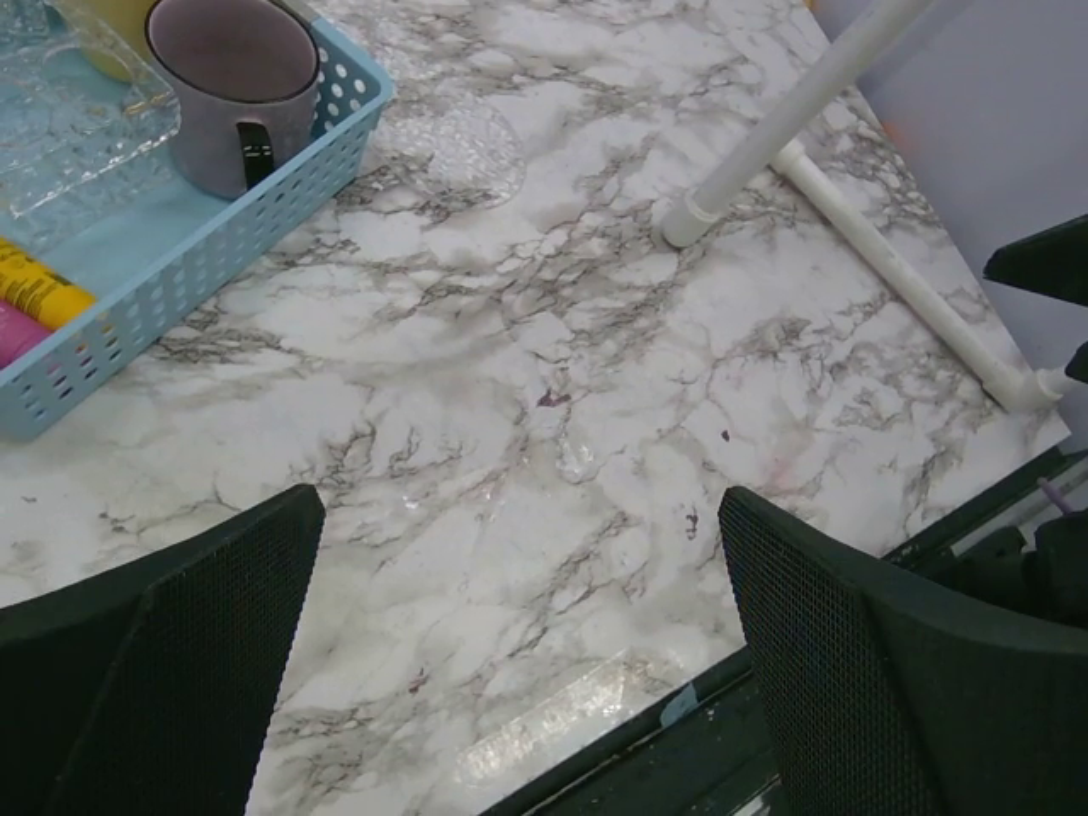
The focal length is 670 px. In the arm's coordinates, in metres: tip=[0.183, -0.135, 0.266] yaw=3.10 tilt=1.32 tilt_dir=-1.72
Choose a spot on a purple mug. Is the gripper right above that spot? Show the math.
Purple mug: at (240, 60)
Where the gripper would land: (353, 628)
Gap right in the image ≈ -0.110 m
Gap up in the image ≈ 0.286 m
Image right, in the arm's axes = (cos(yaw), sin(yaw)) = (cos(3.10), sin(3.10)) = (-0.999, 0.042)
Image up, in the arm's axes = (-sin(yaw), cos(yaw)) = (-0.042, -0.999)
Move = gap right * image right + gap up * image up = -0.110 * (-0.999, 0.042) + 0.286 * (-0.042, -0.999) = (0.098, -0.290) m
New position = tip + move = (0.183, -0.135) + (0.098, -0.290) = (0.281, -0.425) m
Length of the move = sqrt(0.098^2 + (-0.290)^2) = 0.306 m
Lined up (within 0.02 m)? 0.306 >= 0.02, so no
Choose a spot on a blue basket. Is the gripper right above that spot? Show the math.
Blue basket: at (175, 272)
Where the gripper would land: (353, 628)
Gap right in the image ≈ -0.117 m
Gap up in the image ≈ 0.158 m
Image right, in the arm's axes = (cos(yaw), sin(yaw)) = (cos(3.10), sin(3.10)) = (-0.999, 0.042)
Image up, in the arm's axes = (-sin(yaw), cos(yaw)) = (-0.042, -0.999)
Move = gap right * image right + gap up * image up = -0.117 * (-0.999, 0.042) + 0.158 * (-0.042, -0.999) = (0.110, -0.163) m
New position = tip + move = (0.183, -0.135) + (0.110, -0.163) = (0.293, -0.298) m
Length of the move = sqrt(0.110^2 + (-0.163)^2) = 0.197 m
Lined up (within 0.02 m)? 0.197 >= 0.02, so no
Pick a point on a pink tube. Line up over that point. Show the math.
Pink tube: at (21, 332)
Where the gripper would land: (353, 628)
Gap right in the image ≈ -0.178 m
Gap up in the image ≈ 0.124 m
Image right, in the arm's axes = (cos(yaw), sin(yaw)) = (cos(3.10), sin(3.10)) = (-0.999, 0.042)
Image up, in the arm's axes = (-sin(yaw), cos(yaw)) = (-0.042, -0.999)
Move = gap right * image right + gap up * image up = -0.178 * (-0.999, 0.042) + 0.124 * (-0.042, -0.999) = (0.173, -0.131) m
New position = tip + move = (0.183, -0.135) + (0.173, -0.131) = (0.356, -0.266) m
Length of the move = sqrt(0.173^2 + (-0.131)^2) = 0.217 m
Already lined up (within 0.02 m)? 0.217 >= 0.02, so no
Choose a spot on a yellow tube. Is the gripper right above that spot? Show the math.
Yellow tube: at (31, 288)
Where the gripper would land: (353, 628)
Gap right in the image ≈ -0.183 m
Gap up in the image ≈ 0.153 m
Image right, in the arm's axes = (cos(yaw), sin(yaw)) = (cos(3.10), sin(3.10)) = (-0.999, 0.042)
Image up, in the arm's axes = (-sin(yaw), cos(yaw)) = (-0.042, -0.999)
Move = gap right * image right + gap up * image up = -0.183 * (-0.999, 0.042) + 0.153 * (-0.042, -0.999) = (0.176, -0.161) m
New position = tip + move = (0.183, -0.135) + (0.176, -0.161) = (0.359, -0.296) m
Length of the move = sqrt(0.176^2 + (-0.161)^2) = 0.239 m
Lined up (within 0.02 m)? 0.239 >= 0.02, so no
